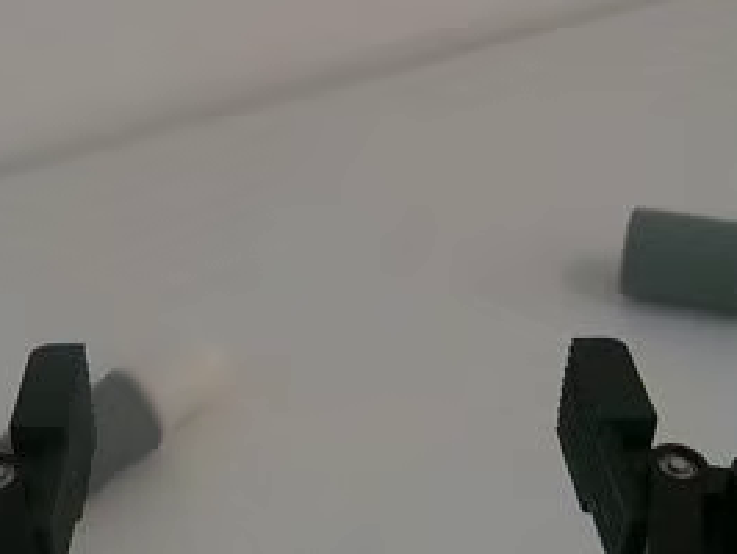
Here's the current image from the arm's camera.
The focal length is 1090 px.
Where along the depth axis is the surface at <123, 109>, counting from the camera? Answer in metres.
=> 0.42 metres
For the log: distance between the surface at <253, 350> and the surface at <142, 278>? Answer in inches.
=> 2 inches
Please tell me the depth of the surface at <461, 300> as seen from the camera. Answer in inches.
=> 14 inches
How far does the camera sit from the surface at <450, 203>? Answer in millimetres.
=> 390 millimetres
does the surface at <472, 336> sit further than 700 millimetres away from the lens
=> nope
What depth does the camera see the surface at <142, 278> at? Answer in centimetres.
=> 36 centimetres
